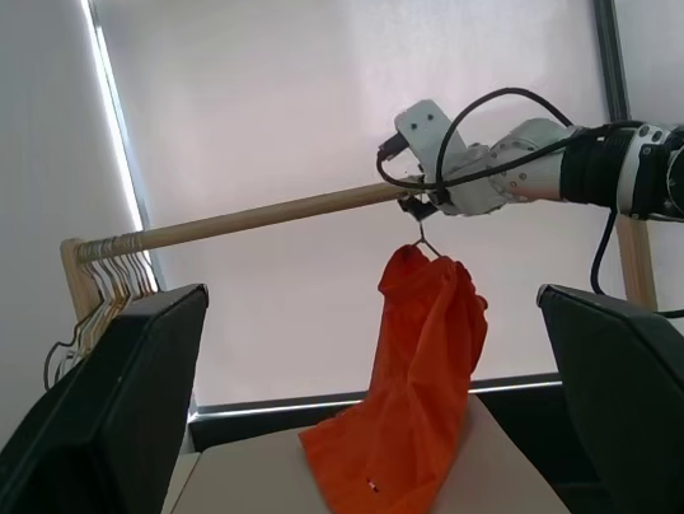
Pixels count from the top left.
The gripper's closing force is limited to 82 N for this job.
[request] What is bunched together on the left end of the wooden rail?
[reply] A group of hangers
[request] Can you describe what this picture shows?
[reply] A robot arm is at one end of a wooden clothes rail, with an orange garment hanging below it and a group of hangers at the rail's other end.
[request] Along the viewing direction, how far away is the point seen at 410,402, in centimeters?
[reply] 53.2 centimetres, roughly.
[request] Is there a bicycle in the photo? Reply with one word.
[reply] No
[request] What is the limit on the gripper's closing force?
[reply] 82 N
